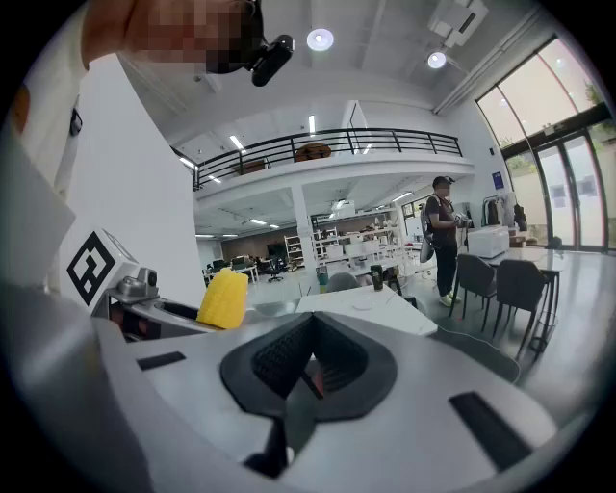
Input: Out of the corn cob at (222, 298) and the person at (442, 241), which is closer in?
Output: That would be the corn cob.
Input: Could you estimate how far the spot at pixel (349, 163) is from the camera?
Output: Estimated at 270.3cm.
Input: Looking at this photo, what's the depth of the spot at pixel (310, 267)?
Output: The camera is 282.3cm from the spot at pixel (310, 267).
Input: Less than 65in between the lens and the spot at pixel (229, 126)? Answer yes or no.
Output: no
